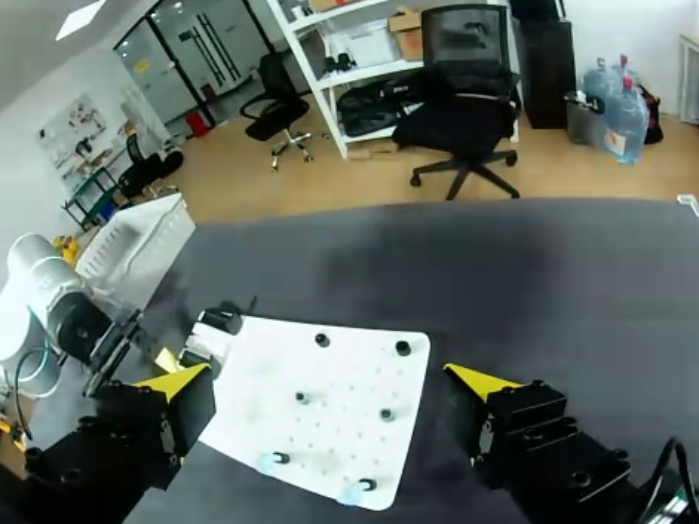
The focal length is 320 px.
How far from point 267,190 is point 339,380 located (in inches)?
82.17

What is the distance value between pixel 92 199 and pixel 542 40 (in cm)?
482.0

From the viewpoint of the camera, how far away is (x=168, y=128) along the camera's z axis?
165.72 inches

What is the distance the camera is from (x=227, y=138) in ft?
11.455

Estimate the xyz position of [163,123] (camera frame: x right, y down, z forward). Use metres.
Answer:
(-3.022, -2.279, 4.147)

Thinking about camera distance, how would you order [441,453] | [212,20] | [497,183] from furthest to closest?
1. [212,20]
2. [497,183]
3. [441,453]

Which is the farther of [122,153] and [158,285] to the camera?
[122,153]

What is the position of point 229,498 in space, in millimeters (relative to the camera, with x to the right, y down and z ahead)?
(-111, 225, 219)

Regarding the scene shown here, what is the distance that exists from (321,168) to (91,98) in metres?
3.976

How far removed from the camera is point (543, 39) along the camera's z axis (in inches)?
45.42

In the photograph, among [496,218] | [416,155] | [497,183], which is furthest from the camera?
[416,155]

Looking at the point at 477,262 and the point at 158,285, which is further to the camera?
the point at 158,285

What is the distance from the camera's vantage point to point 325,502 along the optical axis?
201mm

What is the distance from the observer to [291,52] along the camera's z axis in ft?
9.786

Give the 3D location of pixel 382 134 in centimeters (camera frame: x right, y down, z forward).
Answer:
(21.4, -81.7, 189.5)

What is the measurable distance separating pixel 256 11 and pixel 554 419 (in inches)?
164.08

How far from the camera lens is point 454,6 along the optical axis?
104.0 centimetres

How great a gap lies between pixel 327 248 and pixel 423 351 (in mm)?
193

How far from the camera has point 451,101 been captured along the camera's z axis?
1.347 meters

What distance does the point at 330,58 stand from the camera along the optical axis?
66.08 inches

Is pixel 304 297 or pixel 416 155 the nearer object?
pixel 304 297

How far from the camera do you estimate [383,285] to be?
0.331 m

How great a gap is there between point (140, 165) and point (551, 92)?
3.628 meters
